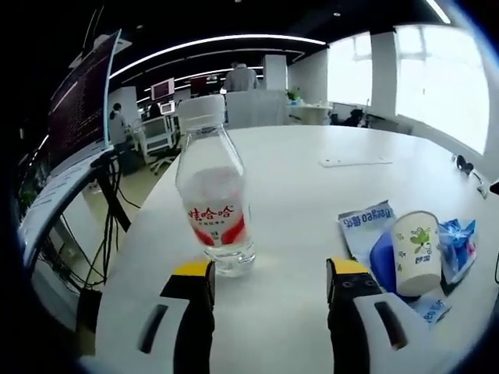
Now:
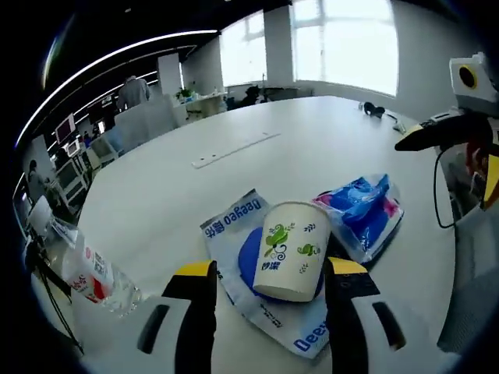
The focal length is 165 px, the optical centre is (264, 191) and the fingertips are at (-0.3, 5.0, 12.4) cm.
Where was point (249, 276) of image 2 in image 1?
[380, 270]
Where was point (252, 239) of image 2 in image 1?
[383, 240]
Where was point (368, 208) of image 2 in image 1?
[462, 241]
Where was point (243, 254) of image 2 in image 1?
[376, 250]
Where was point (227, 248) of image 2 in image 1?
[363, 241]
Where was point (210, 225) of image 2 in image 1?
[349, 217]
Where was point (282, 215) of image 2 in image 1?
[419, 221]
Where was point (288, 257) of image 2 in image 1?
[433, 253]
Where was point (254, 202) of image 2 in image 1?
[386, 211]
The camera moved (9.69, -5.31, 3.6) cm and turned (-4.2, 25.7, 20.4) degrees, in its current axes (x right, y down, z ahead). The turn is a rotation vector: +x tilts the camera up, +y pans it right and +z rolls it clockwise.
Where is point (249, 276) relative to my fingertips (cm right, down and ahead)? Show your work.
Match in image 1: (380, 270)
Lens distortion: large, but it mostly cancels out here
Without the rotation = (380, 270) rotated by (4.2, -25.7, -20.4) degrees = (304, 218)
Parallax in y = 218 − 276 = -58 px
Pixels from centre = 218 − 191 = 27 px
Depth = (focal length × move down − pixels from centre × move ahead) ÷ parallax = (165 × (-5.31) − 27 × 3.6) ÷ (-58) = (-876.15 − 97.2) ÷ (-58) = -973.35 ÷ (-58) = 16.8 cm
Right of the camera ≈ -1.8 cm
Down from the camera ≈ 9.6 cm
Offset = (right, down, depth) − fingertips = (-1.8, 9.6, 16.8) − (-0.3, 5.0, 12.4) = (-1.5, 4.6, 4.4) cm
Would closing now pinch that exact spot? no
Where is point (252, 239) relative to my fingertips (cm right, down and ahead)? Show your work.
Match in image 1: (383, 240)
Lens distortion: too large to triangulate
Estimated depth ≈ 20.1 cm
Right of the camera ≈ -1.6 cm
Down from the camera ≈ 6.0 cm
Offset = (right, down, depth) − fingertips = (-1.6, 6.0, 20.1) − (-0.3, 5.0, 12.4) = (-1.3, 1.0, 7.7) cm
Would closing now pinch that exact spot? no
